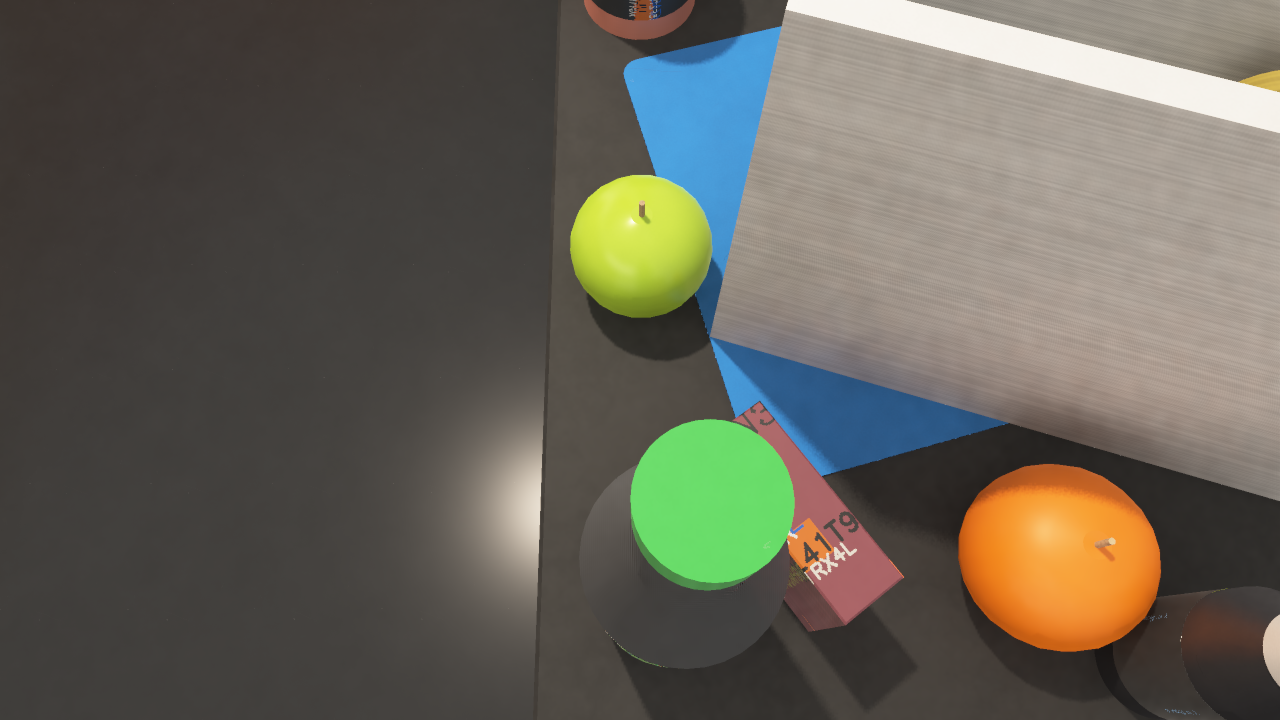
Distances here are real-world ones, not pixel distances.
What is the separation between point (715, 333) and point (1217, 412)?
0.20m

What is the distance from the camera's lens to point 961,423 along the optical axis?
0.40 m

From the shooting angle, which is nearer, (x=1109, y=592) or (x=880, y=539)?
(x=1109, y=592)

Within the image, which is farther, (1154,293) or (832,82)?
(1154,293)

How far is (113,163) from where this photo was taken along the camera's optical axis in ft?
4.39

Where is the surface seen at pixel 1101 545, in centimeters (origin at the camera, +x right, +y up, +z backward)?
(16.7, -6.7, -31.2)

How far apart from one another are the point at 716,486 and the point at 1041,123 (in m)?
0.13

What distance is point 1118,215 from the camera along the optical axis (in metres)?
0.24

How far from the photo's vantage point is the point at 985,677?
365mm

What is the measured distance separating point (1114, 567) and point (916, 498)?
90 mm

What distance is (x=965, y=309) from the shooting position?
31.4 cm

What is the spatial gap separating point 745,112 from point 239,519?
3.224 ft

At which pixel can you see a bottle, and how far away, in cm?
(695, 539), 15.5 cm

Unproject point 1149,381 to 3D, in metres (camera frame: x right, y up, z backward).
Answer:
(0.191, -0.008, -0.323)

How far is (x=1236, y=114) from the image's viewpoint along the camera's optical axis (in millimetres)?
197

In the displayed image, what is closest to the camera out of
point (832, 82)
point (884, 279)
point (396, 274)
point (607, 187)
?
point (832, 82)

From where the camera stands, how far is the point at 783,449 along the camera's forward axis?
0.33 meters

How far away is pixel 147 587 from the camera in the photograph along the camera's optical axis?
3.703 feet
